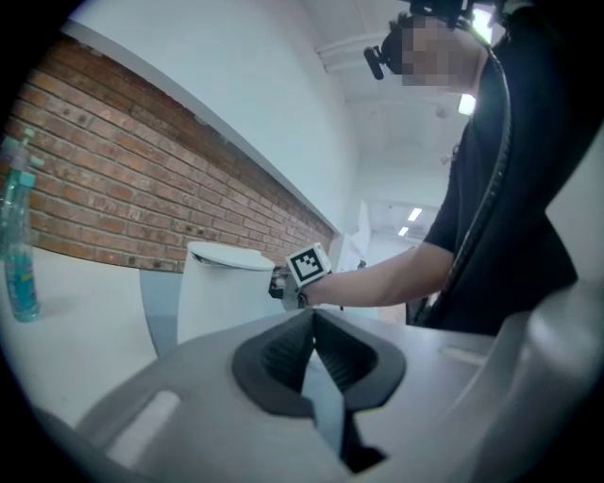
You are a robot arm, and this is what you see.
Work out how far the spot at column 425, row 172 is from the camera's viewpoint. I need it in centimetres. 180.5 centimetres.
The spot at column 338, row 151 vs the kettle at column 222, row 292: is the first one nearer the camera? No.
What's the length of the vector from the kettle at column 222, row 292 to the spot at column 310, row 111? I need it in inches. ~52.3 inches
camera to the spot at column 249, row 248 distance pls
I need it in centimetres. Somewhere near 86.8 centimetres.
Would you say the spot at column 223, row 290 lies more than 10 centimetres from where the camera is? Yes.
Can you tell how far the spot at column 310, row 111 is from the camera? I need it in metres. Roughly 0.905 metres.
